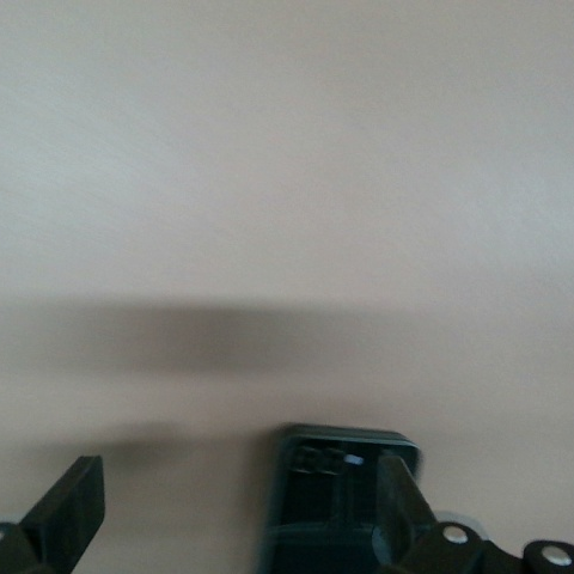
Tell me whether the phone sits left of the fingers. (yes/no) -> No
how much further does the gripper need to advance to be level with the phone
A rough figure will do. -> 4 cm
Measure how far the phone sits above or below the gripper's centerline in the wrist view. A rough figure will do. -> Down: 5 cm
